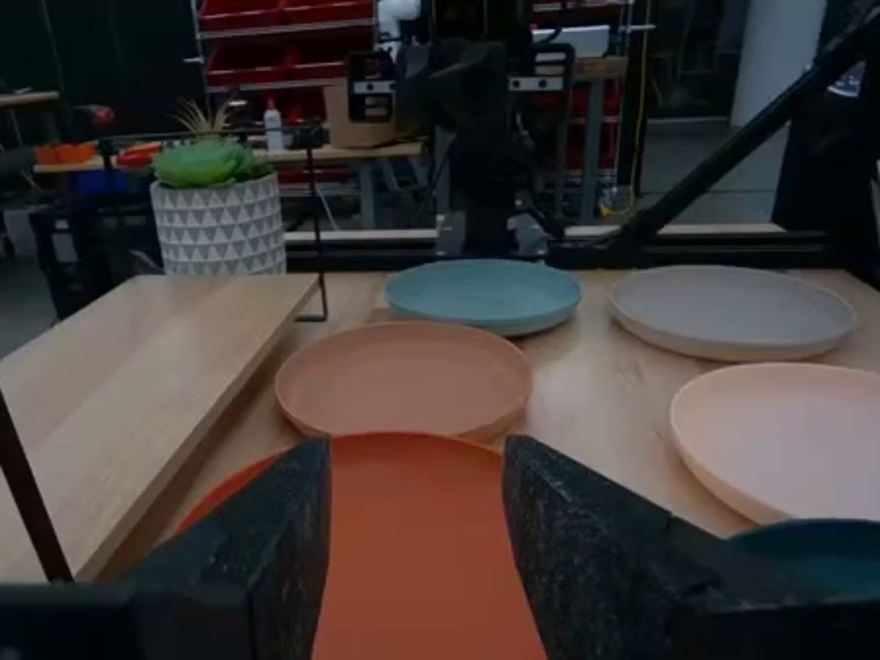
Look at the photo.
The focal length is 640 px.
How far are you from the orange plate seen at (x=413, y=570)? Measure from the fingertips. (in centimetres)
It's 21.4 centimetres.
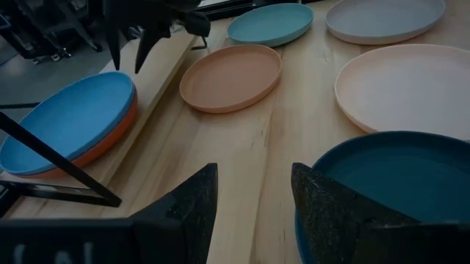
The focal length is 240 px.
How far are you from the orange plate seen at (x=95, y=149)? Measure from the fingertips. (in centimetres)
It's 25.6 centimetres.
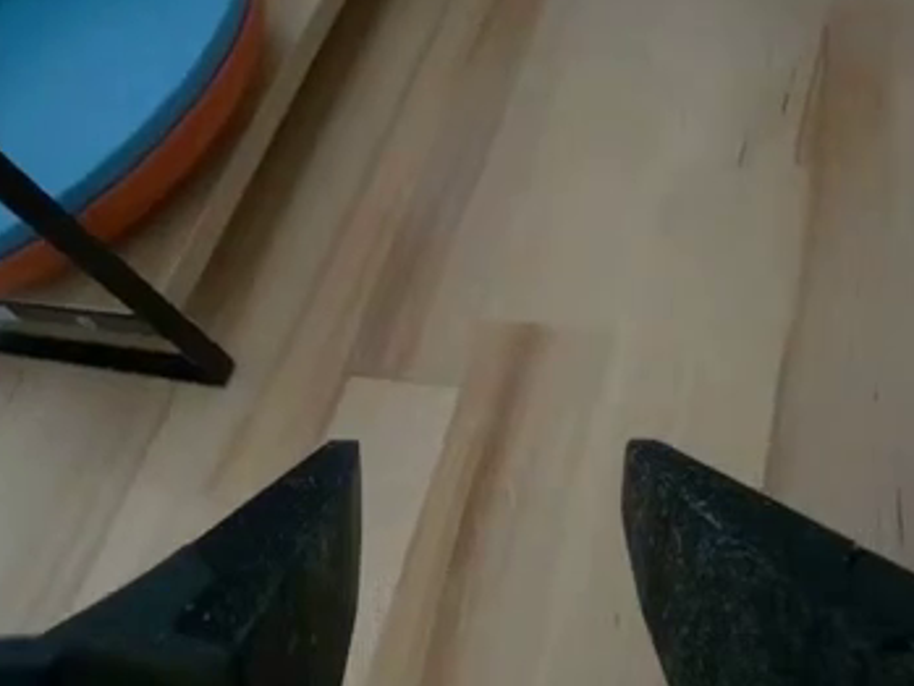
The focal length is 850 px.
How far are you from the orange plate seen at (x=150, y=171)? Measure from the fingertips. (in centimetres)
It's 20.9 centimetres.
